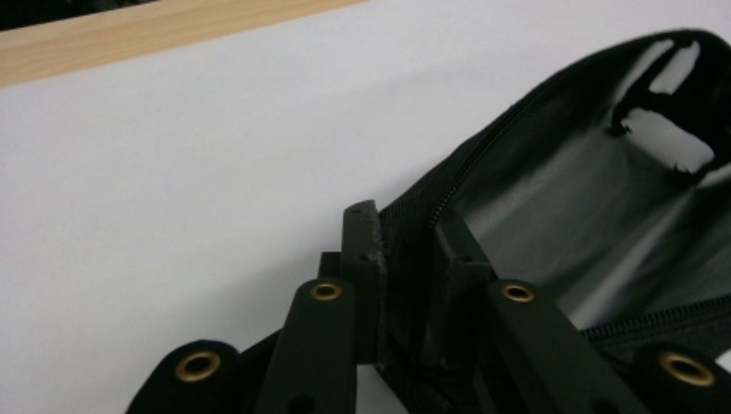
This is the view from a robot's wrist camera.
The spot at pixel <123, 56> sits 25.9 cm from the camera.
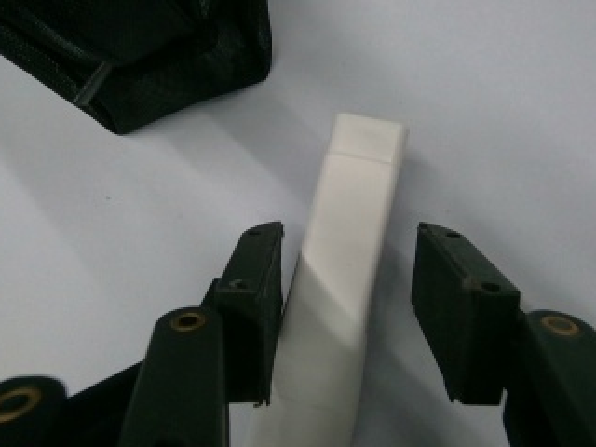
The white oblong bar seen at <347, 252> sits 9.6 cm from the camera.
